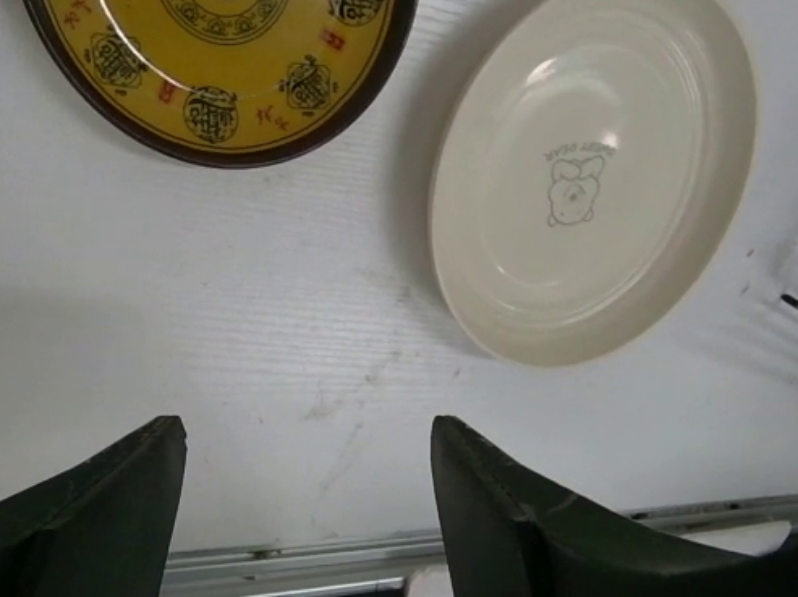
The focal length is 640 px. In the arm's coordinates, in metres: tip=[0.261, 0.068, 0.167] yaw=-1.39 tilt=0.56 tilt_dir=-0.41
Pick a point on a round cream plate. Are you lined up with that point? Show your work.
Round cream plate: at (591, 173)
Where the gripper would land: (199, 257)
Gap right in the image ~ 0.208 m
Gap up in the image ~ 0.027 m
Image right, in the arm's axes = (cos(yaw), sin(yaw)) = (cos(-1.39), sin(-1.39)) = (0.180, -0.984)
Image up, in the arm's axes = (-sin(yaw), cos(yaw)) = (0.984, 0.180)
Move = gap right * image right + gap up * image up = 0.208 * (0.180, -0.984) + 0.027 * (0.984, 0.180) = (0.064, -0.200) m
Target = tip + move = (0.261, 0.068) + (0.064, -0.200) = (0.325, -0.132) m
Distance to move = sqrt(0.064**2 + (-0.200)**2) = 0.210 m
Lined up (within 0.02 m)? 0.210 >= 0.02, so no
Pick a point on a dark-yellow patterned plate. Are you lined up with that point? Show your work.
Dark-yellow patterned plate: at (224, 63)
Where the gripper would land: (199, 257)
Gap right in the image ~ 0.015 m
Gap up in the image ~ 0.080 m
Image right, in the arm's axes = (cos(yaw), sin(yaw)) = (cos(-1.39), sin(-1.39)) = (0.180, -0.984)
Image up, in the arm's axes = (-sin(yaw), cos(yaw)) = (0.984, 0.180)
Move = gap right * image right + gap up * image up = 0.015 * (0.180, -0.984) + 0.080 * (0.984, 0.180) = (0.081, 0.000) m
Target = tip + move = (0.261, 0.068) + (0.081, 0.000) = (0.342, 0.068) m
Distance to move = sqrt(0.081**2 + 0.000**2) = 0.081 m
Lined up (within 0.02 m)? 0.081 >= 0.02, so no
